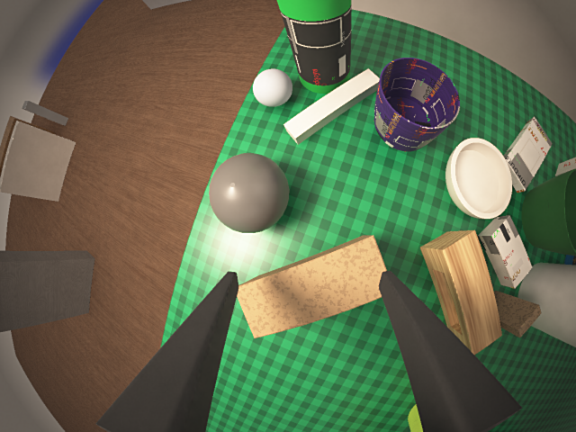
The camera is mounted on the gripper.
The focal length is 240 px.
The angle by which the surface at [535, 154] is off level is 0 degrees.
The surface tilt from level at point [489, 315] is 0 degrees.
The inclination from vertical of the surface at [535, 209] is 7 degrees.
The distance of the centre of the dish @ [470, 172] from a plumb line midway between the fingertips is 179mm.
